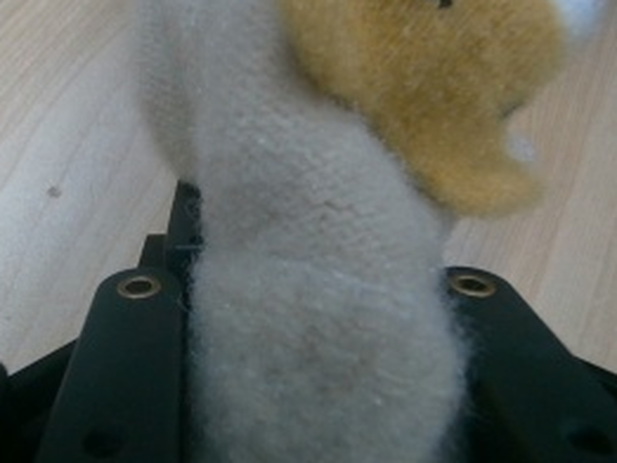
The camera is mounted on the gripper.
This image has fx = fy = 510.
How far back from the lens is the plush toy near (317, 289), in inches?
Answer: 2.5
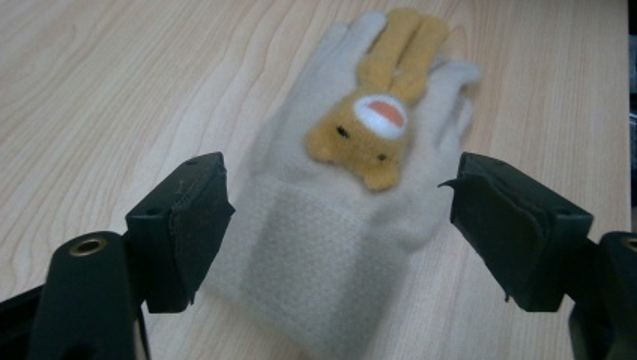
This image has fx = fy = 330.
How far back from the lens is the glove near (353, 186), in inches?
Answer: 5.2
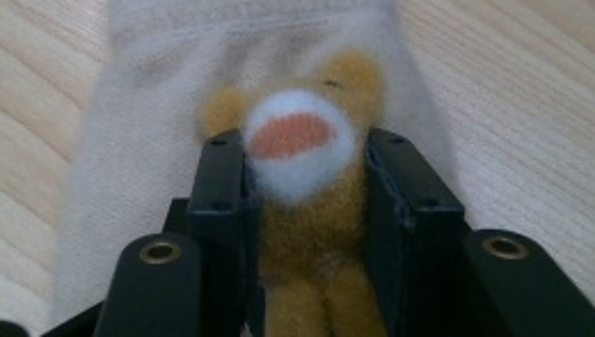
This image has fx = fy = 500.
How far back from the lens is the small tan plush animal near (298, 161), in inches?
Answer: 3.3
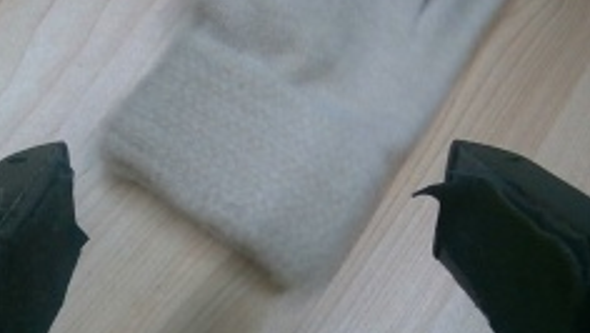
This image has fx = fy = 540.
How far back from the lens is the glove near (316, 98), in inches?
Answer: 7.4
